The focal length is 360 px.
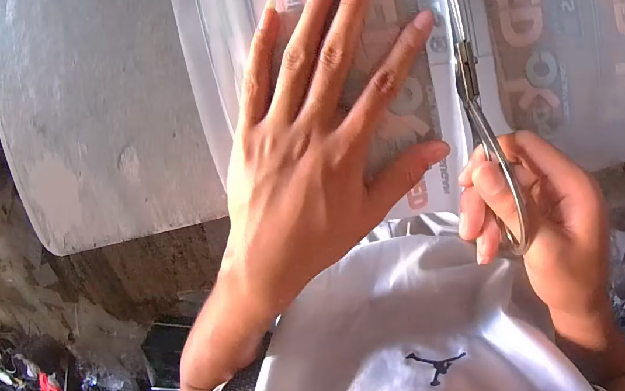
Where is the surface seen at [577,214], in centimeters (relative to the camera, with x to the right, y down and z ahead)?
(14.7, 1.4, 16.4)

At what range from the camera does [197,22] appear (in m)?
0.207

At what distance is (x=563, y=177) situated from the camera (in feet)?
0.556

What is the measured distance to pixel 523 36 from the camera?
0.186m

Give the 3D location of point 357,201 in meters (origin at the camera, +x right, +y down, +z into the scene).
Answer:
(0.027, 0.004, 0.219)

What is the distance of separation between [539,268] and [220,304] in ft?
0.727

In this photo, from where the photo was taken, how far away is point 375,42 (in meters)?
0.203

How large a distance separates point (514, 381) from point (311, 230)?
220mm

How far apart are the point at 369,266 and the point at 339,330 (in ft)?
0.272

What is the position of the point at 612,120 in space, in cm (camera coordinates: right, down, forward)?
(22.2, -5.5, 19.8)

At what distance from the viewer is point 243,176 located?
0.726 feet

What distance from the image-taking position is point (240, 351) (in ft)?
0.971

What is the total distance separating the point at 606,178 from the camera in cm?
91.8

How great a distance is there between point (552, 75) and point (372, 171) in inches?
5.54

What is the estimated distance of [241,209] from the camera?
0.228 m

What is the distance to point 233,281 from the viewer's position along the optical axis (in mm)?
240

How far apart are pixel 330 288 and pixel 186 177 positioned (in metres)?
0.193
